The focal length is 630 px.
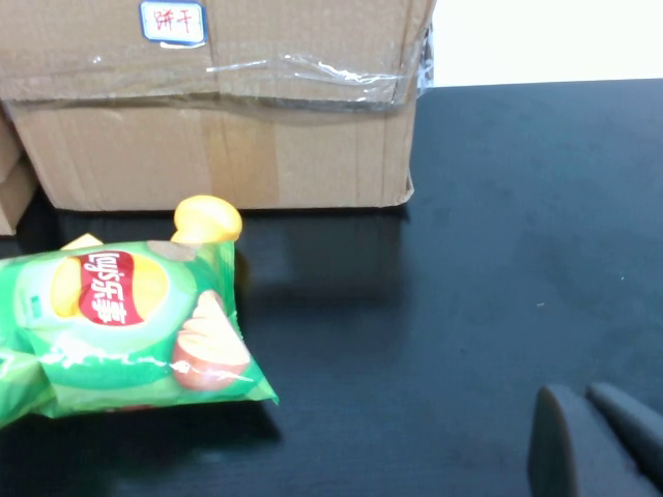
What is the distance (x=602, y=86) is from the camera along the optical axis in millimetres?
642

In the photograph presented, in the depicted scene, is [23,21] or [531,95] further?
[531,95]

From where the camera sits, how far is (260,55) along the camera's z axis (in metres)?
0.396

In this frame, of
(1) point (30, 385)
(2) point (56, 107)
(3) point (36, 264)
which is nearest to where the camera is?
(1) point (30, 385)

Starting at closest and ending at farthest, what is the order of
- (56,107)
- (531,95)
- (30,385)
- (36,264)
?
1. (30,385)
2. (36,264)
3. (56,107)
4. (531,95)

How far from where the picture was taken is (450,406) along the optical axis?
366 mm

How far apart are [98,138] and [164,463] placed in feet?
0.773

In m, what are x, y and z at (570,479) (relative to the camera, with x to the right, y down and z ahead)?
(0.036, 0.032, 0.094)

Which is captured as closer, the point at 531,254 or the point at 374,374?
the point at 374,374

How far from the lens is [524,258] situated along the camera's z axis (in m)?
0.456

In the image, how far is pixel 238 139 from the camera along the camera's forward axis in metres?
0.446

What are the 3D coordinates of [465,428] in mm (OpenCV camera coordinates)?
(77, 93, 355)

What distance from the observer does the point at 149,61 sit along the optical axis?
40.2cm

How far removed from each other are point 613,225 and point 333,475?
0.970 feet

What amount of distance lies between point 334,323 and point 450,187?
176mm

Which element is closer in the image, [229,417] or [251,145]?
[229,417]

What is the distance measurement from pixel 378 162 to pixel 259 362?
17.2 centimetres

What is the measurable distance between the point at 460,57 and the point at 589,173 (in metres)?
0.222

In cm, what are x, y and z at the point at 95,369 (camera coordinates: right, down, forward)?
(-11.5, 5.3, 31.2)

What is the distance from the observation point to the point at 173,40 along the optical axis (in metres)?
0.392

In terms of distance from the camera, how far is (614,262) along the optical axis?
451 mm

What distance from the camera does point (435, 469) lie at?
1.108 feet

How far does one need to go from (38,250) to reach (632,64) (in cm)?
62.1
